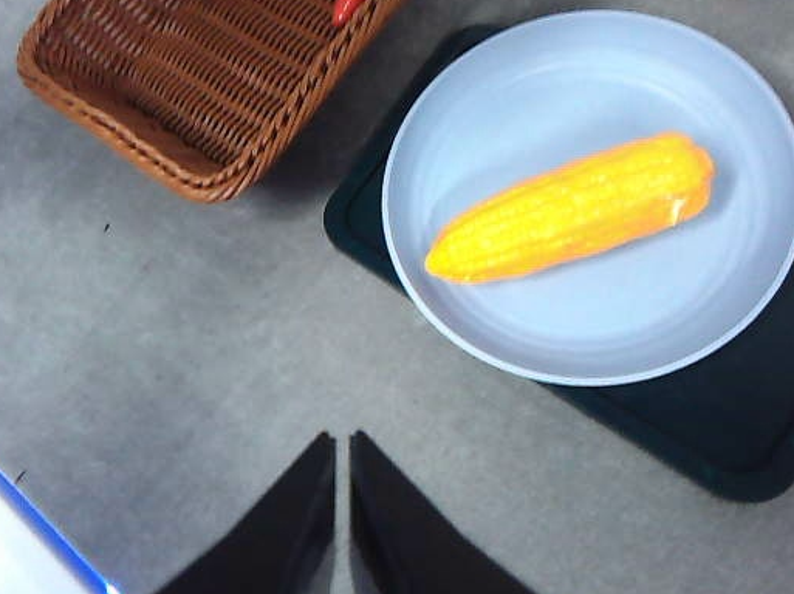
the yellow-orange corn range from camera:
32.6 centimetres.
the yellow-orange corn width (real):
4.5 centimetres.
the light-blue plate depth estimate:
39.0 centimetres.
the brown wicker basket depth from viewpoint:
45.4 centimetres.
